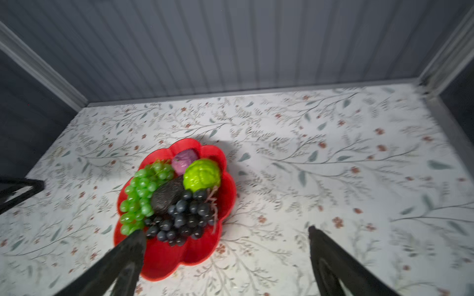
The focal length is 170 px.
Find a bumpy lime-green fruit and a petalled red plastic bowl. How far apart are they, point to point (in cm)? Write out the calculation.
Bumpy lime-green fruit: pixel (201, 176), depth ≈ 31.0 cm
Petalled red plastic bowl: pixel (165, 257), depth ≈ 29.5 cm
Gap in the image plane ≈ 14.6 cm
Depth gap = 31.0 - 29.5 = 1.5 cm
Straight-line distance = √(gap in the image plane² + depth gap²) = √(14.6² + 1.5²) = 14.7 cm
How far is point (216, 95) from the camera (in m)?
0.543
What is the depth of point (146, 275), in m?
0.262
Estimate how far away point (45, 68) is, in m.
0.615
